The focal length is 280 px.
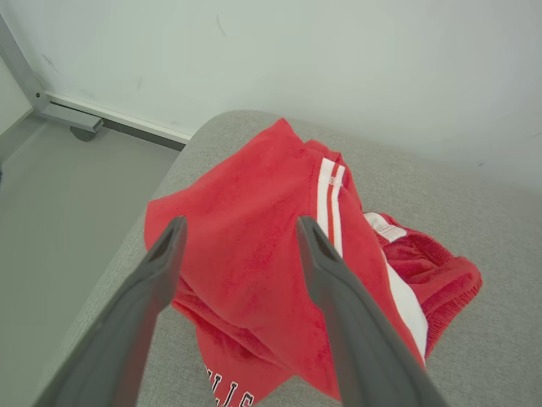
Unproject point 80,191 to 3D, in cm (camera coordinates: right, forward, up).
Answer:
(-47.2, 62.6, 2.8)

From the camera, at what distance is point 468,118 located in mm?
483

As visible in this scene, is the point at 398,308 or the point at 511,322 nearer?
the point at 398,308

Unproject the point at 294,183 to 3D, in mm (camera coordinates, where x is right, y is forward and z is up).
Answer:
(14, 178, 13)

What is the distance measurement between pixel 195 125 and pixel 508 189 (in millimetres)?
585

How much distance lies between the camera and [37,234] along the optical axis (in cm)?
55.3

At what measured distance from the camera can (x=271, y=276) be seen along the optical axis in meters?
0.156

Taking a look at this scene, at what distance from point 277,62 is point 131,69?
1.077ft

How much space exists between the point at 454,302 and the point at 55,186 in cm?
79.3

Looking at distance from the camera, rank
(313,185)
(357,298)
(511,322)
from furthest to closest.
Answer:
(511,322) > (313,185) > (357,298)

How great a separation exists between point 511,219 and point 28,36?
0.949 metres

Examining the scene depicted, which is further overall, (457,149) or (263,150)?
(457,149)

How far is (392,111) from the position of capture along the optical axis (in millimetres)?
505

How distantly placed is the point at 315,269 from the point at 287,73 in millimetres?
479

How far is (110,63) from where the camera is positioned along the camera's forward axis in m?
0.559

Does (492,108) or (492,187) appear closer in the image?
(492,187)

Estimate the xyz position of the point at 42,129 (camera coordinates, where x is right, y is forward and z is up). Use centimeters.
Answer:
(-65.8, 70.1, 21.4)

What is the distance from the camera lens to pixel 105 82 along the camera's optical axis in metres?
0.606

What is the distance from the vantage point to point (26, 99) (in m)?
0.590

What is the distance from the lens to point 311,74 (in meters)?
0.484

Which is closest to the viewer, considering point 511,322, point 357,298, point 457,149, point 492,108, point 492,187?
point 357,298

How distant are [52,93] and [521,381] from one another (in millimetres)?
1033

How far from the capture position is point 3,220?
55.4 cm
